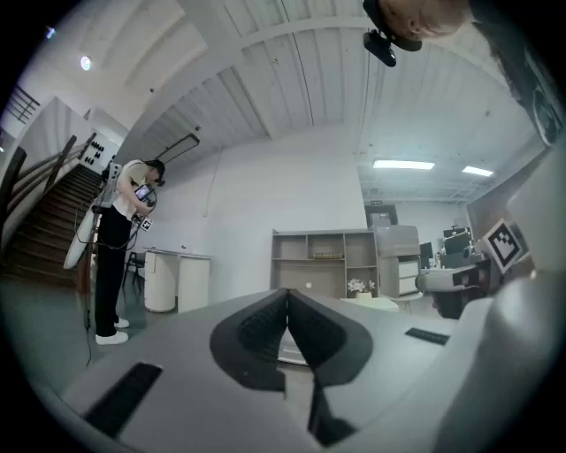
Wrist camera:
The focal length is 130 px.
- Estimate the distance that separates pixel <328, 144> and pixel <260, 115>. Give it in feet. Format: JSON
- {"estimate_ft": 3.1}
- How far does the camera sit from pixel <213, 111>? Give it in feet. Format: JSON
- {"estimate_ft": 4.6}
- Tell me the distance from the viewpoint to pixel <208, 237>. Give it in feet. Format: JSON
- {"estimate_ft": 5.3}
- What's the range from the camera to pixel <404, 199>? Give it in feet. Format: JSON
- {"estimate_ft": 9.7}
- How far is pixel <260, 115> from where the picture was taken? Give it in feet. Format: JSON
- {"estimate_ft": 4.5}
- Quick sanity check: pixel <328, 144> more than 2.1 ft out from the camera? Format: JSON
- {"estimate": true}
